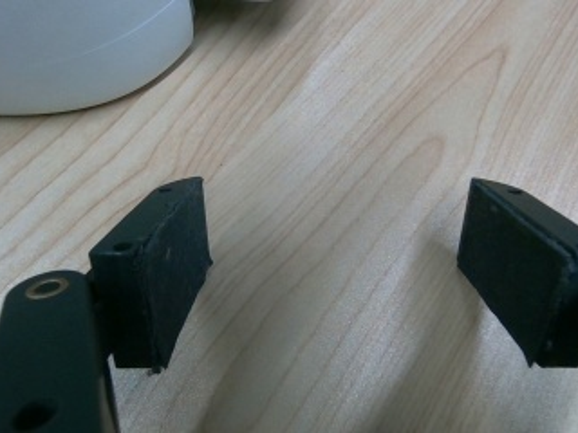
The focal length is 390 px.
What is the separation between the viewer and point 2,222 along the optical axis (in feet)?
0.370

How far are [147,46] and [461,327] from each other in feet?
0.387

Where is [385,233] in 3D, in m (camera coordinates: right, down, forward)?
(0.027, 0.005, 0.107)

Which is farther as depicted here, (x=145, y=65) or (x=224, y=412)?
(x=145, y=65)

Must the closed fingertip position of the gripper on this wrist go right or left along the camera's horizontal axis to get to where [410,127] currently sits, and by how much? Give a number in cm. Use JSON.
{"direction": "right", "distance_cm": 2.8}

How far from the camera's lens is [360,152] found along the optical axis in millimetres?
119

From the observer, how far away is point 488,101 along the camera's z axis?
12.6 centimetres

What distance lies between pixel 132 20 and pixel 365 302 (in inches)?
3.92

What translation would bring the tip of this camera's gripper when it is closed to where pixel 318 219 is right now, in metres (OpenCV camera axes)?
(-0.002, 0.005, 0.002)

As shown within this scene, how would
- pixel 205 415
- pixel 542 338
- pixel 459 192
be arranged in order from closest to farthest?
pixel 542 338, pixel 205 415, pixel 459 192

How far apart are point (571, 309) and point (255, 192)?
3.14 inches

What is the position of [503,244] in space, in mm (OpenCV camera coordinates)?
(44, 6, 78)

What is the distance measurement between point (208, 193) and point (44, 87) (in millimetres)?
56

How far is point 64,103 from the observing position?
12.2 cm

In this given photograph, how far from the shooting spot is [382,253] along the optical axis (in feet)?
0.343

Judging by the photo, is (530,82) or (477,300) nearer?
(477,300)

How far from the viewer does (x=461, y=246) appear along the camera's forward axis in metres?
0.101

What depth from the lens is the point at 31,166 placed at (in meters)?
0.121

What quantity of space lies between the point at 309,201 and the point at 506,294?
5.6 cm

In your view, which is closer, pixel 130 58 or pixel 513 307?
pixel 513 307

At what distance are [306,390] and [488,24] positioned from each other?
141mm

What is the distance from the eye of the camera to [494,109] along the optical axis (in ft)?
0.407

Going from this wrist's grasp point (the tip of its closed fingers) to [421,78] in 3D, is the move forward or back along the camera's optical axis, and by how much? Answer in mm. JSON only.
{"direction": "forward", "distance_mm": 23}

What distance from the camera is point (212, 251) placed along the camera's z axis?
107 millimetres

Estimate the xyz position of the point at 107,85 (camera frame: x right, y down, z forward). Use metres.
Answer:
(-0.055, -0.040, 0.121)

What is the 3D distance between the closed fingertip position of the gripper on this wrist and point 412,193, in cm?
2.6

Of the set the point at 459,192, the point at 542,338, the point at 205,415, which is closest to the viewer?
the point at 542,338
